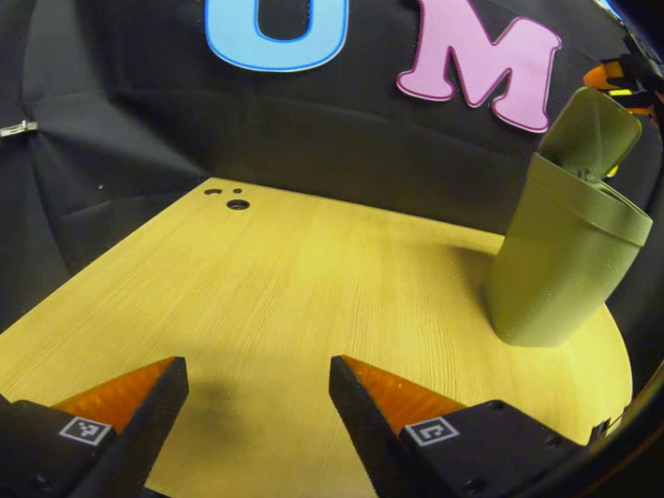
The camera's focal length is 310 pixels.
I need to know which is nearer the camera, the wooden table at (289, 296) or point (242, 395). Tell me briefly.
Closer: point (242, 395)
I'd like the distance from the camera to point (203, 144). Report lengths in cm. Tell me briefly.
Its depth is about 62.7cm.
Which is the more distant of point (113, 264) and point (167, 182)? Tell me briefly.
Point (167, 182) is more distant.
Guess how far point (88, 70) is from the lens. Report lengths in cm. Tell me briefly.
About 41.6cm from the camera.
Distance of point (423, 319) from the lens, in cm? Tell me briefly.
Point (423, 319) sits about 45.1cm away.
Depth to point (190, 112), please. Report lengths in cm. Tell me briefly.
Looks like 56.0cm.
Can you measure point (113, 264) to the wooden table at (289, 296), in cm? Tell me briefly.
My estimate is 29.5cm.
